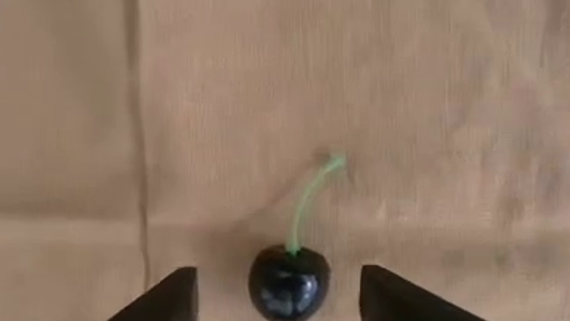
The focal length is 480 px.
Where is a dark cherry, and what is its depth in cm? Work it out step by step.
Pixel: (287, 284)
Edge pixels: (248, 283), (326, 288)
Size in the image = √((326 - 248)² + (288 - 283)²) = 78 px
Actual size ≈ 2.4 cm
Depth = focal length · actual size / size in the image = 480 · 2.4 / 78 = 14.8 cm
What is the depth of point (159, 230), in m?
0.16
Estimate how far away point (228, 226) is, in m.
0.16
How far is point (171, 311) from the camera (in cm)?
8.1
